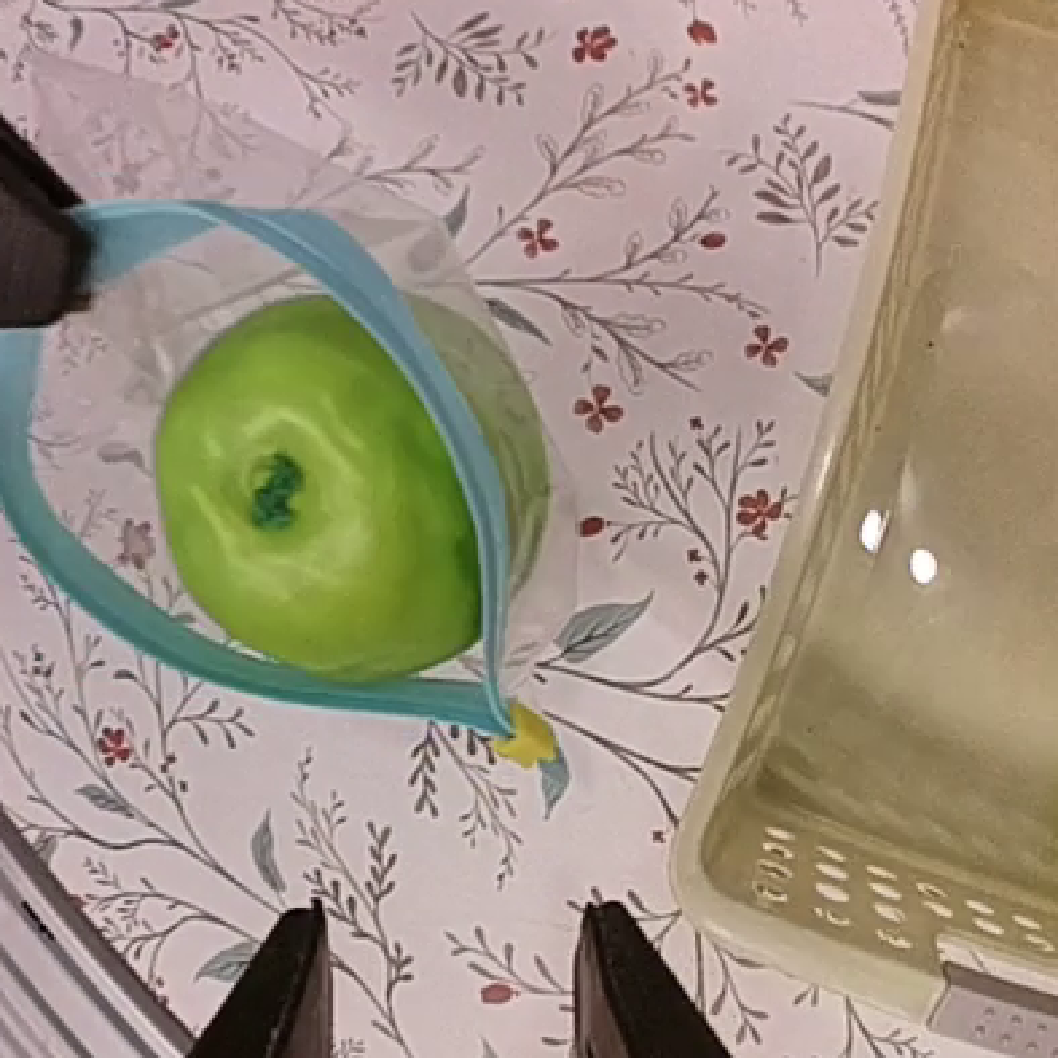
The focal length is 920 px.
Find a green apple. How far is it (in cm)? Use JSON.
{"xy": [312, 503], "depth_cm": 14.0}
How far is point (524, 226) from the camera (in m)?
0.297
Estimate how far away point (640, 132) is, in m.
0.287
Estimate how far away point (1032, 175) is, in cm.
23.3
